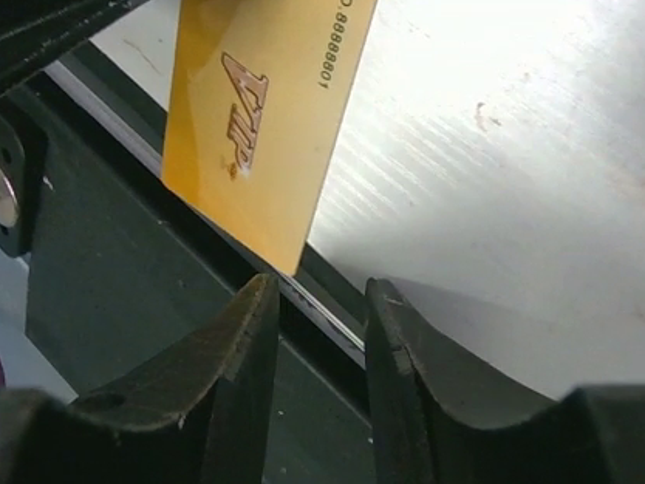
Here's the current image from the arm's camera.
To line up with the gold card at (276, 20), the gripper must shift left.
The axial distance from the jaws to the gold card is 43 mm.
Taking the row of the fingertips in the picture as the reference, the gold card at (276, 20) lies above it.
